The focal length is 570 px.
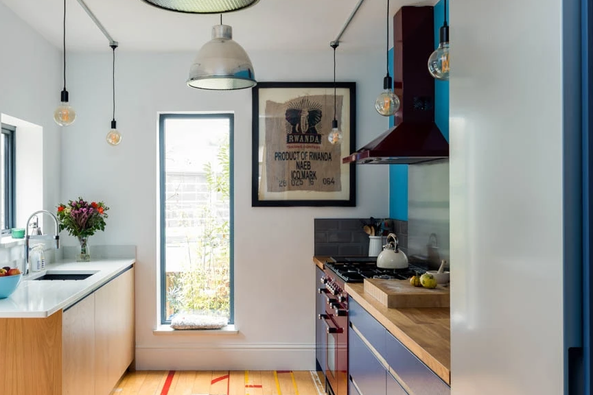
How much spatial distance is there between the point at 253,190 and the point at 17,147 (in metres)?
1.91

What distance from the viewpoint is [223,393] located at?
4.23m

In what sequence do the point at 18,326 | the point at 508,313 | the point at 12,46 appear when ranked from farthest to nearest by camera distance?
1. the point at 12,46
2. the point at 18,326
3. the point at 508,313

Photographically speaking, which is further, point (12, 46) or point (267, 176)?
point (267, 176)

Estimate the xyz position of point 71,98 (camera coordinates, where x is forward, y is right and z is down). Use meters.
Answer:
(4.66, -1.90, -0.84)

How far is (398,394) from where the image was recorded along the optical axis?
2.35 m

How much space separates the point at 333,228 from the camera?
16.0ft

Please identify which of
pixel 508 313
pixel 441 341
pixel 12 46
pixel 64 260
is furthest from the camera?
pixel 64 260

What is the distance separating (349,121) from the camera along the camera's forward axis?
16.0ft

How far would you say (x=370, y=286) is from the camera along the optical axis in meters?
2.98

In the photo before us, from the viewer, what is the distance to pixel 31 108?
395 centimetres

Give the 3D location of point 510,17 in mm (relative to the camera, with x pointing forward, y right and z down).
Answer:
(1237, 441, -374)

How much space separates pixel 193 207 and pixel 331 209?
120cm

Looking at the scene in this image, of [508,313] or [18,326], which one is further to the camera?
[18,326]

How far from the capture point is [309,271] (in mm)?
4884

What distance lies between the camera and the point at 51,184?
14.6 ft

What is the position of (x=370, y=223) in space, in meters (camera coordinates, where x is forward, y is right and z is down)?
(4.85, 0.61, 0.22)

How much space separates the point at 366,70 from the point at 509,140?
3.77 metres

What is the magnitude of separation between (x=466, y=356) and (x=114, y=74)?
403 cm

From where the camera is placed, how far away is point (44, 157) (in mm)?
4256

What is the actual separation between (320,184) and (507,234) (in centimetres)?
362

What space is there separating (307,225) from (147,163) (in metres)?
1.45

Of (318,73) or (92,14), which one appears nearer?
(92,14)
